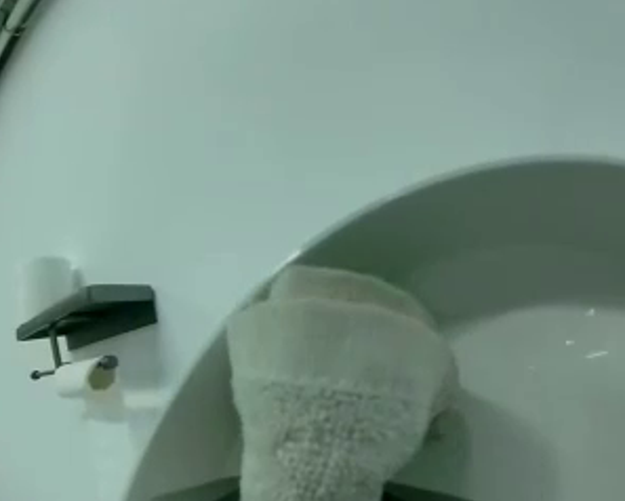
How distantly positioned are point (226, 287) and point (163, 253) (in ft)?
0.378

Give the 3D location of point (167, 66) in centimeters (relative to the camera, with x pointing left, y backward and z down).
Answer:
(20.8, -43.6, -28.0)

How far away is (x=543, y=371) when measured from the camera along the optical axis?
3.78 inches

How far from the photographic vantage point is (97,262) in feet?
1.474

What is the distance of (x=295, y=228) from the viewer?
30.0 centimetres

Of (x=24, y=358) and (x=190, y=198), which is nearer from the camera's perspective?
(x=190, y=198)

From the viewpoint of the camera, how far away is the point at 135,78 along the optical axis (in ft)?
1.549

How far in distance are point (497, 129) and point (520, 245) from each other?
0.599 ft

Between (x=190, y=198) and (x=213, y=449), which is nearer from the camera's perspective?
(x=213, y=449)

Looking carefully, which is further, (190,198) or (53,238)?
(53,238)

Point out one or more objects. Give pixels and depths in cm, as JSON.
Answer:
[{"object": "cloth", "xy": [327, 428], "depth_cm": 6.7}]

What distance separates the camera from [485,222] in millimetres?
99

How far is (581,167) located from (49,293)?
0.594 metres

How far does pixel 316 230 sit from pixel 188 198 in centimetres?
17.7

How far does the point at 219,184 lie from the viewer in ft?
1.154

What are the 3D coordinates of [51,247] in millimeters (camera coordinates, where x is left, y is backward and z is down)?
(517, -538, -31)

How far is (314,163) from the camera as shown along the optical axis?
302mm

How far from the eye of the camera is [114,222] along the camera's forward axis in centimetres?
43.9
